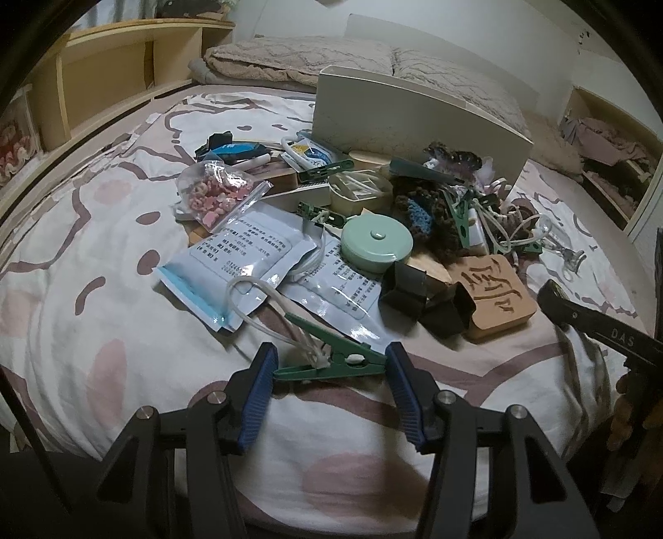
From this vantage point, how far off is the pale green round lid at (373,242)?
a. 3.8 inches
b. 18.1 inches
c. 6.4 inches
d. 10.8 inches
c
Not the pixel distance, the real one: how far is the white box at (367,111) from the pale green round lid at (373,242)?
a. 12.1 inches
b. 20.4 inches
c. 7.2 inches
c
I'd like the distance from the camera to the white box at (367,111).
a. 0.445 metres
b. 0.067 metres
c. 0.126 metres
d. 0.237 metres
d
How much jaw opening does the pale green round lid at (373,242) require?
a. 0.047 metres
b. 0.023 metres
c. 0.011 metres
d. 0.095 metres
a
